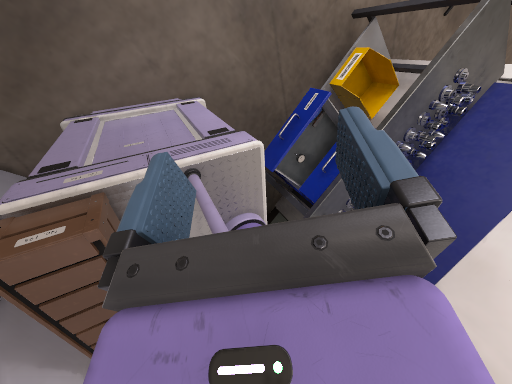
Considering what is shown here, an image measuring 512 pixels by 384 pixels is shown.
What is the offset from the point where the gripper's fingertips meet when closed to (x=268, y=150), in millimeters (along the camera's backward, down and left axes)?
(-1094, -216, -72)

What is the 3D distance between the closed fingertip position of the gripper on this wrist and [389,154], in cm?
7.0

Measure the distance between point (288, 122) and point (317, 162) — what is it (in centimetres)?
46.3

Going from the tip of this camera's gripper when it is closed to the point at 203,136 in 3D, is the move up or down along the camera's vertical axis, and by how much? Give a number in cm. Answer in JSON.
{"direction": "up", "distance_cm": 17.7}

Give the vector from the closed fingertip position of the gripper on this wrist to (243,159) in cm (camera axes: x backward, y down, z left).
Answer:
(-55.5, -8.3, 4.0)

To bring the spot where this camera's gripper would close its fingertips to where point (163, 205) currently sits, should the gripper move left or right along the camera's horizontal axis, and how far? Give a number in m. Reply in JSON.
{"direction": "left", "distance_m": 0.047}

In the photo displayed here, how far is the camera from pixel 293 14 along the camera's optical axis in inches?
55.74

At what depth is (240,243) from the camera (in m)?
0.068

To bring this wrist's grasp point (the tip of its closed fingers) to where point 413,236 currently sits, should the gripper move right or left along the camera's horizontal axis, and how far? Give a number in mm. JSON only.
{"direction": "right", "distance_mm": 42}

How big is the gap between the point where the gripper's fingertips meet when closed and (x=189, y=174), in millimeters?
514

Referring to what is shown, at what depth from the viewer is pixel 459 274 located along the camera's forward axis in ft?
3.819

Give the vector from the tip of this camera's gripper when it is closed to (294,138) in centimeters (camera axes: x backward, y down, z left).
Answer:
(-98.2, -25.7, -20.0)

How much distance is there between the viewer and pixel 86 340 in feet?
1.888

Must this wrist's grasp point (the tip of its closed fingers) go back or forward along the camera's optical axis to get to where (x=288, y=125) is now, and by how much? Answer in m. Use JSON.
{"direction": "forward", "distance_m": 1.053}

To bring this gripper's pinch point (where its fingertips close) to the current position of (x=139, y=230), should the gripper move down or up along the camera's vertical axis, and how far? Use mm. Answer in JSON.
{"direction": "down", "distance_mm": 38}

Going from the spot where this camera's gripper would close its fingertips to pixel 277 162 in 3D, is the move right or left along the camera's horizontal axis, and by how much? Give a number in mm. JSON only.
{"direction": "right", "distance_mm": 114}

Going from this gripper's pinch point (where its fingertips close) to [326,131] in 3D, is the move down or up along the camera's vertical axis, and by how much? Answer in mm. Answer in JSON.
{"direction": "up", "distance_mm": 366}

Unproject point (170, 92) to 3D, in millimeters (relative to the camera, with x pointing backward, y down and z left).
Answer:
(-1325, -617, 530)

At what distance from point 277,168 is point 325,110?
1.446 feet

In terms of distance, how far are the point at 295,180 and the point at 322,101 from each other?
55.0cm
